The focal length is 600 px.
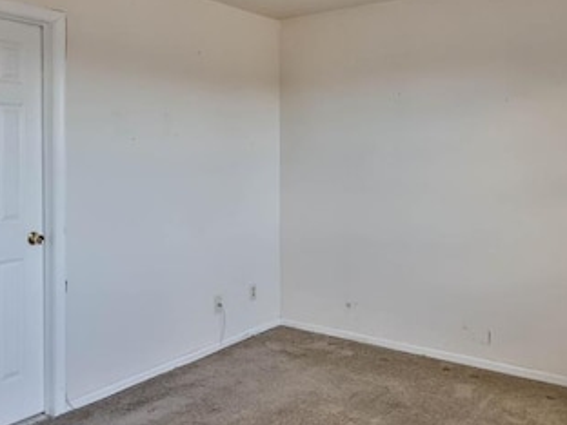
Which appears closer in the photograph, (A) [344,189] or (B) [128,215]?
(B) [128,215]

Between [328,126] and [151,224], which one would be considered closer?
[151,224]

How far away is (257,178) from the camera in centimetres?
460

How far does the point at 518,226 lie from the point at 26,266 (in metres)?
2.87

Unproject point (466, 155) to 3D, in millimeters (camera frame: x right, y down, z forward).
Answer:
(1183, -382, 3922)

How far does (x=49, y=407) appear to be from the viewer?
320 cm

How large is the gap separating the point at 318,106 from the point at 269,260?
1.28 metres

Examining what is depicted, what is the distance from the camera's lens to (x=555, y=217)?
12.0 ft

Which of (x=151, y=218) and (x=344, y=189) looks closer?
(x=151, y=218)

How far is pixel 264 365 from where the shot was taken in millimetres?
3983

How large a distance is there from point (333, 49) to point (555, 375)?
8.49 ft

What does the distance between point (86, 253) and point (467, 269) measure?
7.83 ft

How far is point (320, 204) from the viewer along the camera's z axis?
15.1 feet

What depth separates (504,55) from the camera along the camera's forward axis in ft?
12.2

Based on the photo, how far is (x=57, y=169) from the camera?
3.08 m

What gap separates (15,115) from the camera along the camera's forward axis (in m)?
2.94

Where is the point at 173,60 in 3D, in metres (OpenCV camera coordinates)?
(-0.72, -0.99, 3.77)

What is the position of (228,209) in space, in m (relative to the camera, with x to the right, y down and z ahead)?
(-0.41, -0.03, 4.34)

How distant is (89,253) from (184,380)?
1.00 metres

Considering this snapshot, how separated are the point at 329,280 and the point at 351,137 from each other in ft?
3.61

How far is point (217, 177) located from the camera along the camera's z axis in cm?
422
